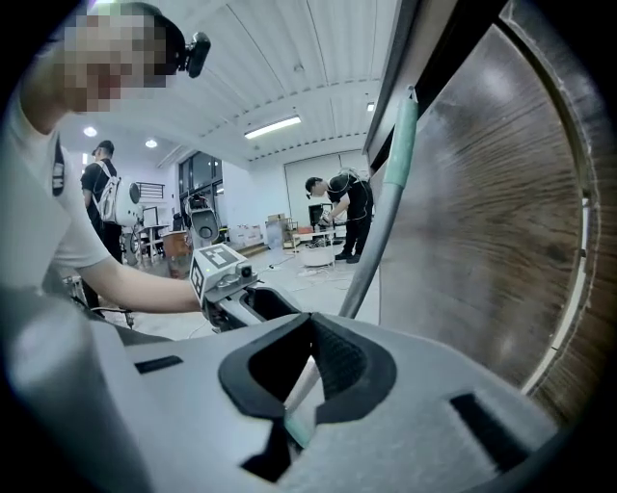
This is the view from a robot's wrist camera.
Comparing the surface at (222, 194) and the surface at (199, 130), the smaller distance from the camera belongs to the surface at (199, 130).
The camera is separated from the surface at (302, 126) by 2.99 metres.
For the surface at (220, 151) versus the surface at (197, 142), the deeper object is the surface at (220, 151).
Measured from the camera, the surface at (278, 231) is 3.92 metres away.
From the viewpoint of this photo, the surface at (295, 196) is 4.49 metres away.
